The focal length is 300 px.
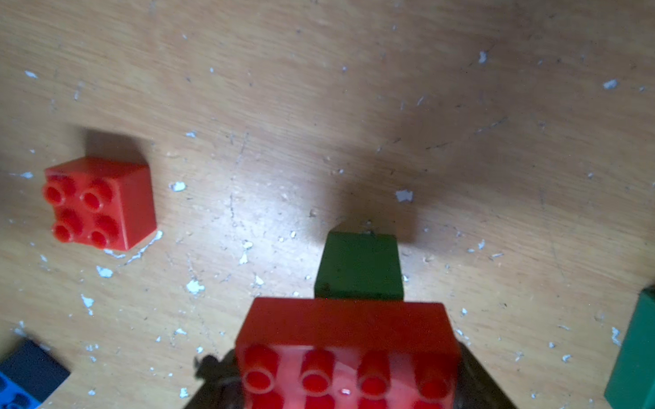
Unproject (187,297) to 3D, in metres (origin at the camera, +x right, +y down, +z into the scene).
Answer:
(-0.074, 0.046, 0.164)

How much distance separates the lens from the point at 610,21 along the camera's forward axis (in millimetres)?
96

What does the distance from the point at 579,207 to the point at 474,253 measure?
44mm

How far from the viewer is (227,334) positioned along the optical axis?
17.0 cm

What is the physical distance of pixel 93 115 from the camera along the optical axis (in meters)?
0.133

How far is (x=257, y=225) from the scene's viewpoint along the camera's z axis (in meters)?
0.142

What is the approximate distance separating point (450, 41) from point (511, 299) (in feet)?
0.362

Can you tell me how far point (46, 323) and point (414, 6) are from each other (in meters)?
0.251

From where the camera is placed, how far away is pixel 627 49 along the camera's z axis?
3.85 inches

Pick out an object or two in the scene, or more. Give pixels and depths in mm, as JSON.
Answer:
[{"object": "long red brick", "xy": [343, 329], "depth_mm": 84}, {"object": "green brick", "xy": [360, 266], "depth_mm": 114}]

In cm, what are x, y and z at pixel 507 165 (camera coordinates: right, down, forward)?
(7.2, -1.5, 11.7)

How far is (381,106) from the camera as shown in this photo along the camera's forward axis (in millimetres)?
116

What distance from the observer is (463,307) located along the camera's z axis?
144 millimetres

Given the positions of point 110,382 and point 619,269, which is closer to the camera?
point 619,269

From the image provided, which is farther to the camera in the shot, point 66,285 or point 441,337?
point 66,285

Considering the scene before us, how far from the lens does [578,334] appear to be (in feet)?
0.465

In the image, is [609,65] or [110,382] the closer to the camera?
[609,65]

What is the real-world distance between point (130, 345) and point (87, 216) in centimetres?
9.1
